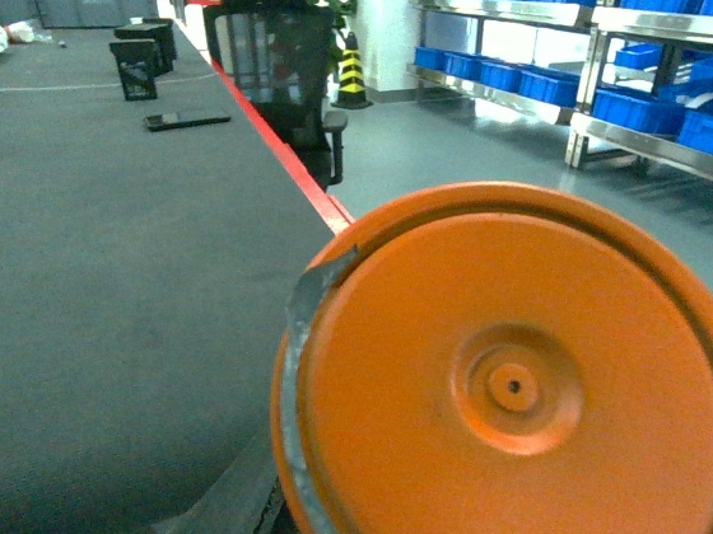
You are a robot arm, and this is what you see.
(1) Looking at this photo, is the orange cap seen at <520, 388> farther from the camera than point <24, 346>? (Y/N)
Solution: N
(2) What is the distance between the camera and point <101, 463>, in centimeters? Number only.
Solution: 36.2
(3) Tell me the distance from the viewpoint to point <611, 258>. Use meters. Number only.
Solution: 0.065
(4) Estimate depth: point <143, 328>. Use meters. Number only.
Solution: 0.476
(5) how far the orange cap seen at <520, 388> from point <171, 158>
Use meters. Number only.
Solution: 0.921
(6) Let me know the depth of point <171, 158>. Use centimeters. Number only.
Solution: 90.0
